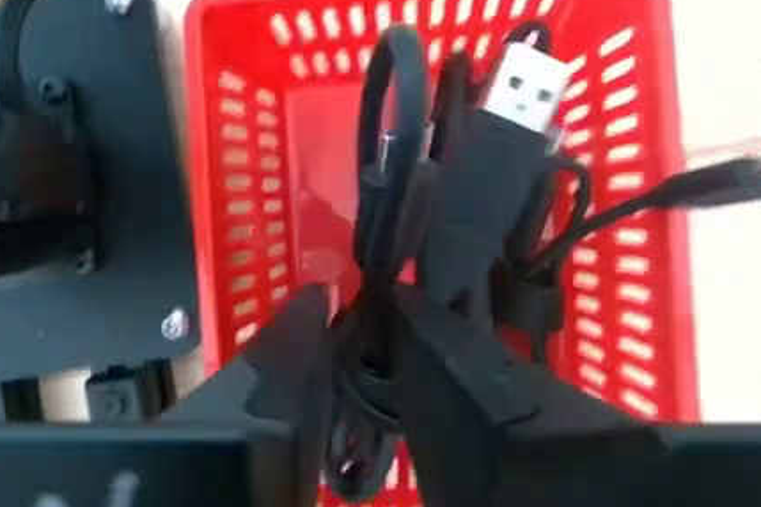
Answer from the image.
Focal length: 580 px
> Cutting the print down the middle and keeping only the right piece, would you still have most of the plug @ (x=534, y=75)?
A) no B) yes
B
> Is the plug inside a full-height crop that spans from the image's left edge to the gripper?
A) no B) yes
A
